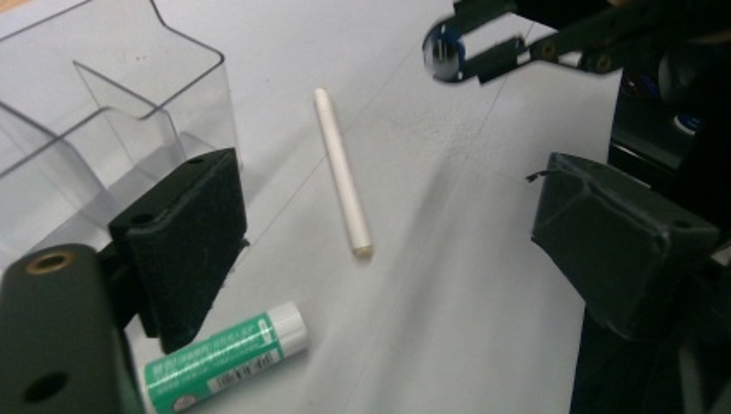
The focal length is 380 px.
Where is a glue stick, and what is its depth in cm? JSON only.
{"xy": [192, 375], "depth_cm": 16.4}
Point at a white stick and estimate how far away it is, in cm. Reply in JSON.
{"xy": [361, 244], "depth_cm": 22.7}
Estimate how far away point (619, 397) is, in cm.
20.8
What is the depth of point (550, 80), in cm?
36.5
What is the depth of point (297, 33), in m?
0.349
